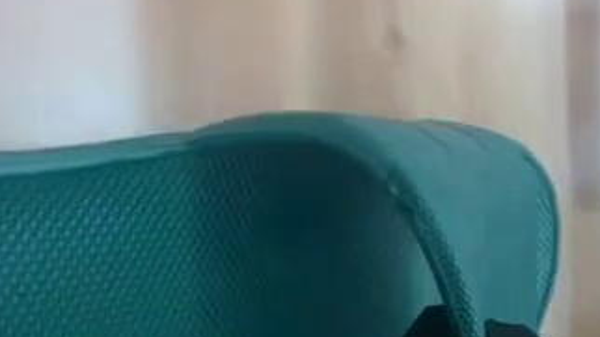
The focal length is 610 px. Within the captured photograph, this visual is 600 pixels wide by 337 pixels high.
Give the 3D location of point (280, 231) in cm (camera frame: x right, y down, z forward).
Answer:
(-0.4, 1.3, 12.3)

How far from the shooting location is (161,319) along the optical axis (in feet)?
0.384

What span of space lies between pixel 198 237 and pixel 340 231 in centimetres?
2.7

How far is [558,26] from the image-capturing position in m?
0.239

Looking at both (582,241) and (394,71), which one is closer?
(394,71)

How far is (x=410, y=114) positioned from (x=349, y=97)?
24 millimetres

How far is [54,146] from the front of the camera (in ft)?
0.437

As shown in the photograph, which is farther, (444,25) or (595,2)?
(595,2)

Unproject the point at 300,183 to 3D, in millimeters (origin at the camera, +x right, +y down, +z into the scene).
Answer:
(1, 3, 121)

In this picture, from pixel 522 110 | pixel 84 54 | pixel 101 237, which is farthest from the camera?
pixel 522 110

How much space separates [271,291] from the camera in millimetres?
124

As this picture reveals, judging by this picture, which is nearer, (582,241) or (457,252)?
(457,252)

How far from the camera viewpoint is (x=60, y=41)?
136mm

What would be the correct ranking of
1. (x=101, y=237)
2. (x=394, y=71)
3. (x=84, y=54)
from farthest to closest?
(x=394, y=71) → (x=84, y=54) → (x=101, y=237)

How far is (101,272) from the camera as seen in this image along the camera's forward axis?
11.2 centimetres

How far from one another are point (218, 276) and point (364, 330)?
0.031 m

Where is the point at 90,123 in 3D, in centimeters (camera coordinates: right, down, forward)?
(-4.3, -0.9, 13.8)

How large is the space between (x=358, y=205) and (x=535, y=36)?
0.146 meters

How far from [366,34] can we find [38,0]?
0.086 metres

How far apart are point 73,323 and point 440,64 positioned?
13.7 cm

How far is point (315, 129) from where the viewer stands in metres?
0.110

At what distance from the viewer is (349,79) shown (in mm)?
177

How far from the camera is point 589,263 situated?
246mm
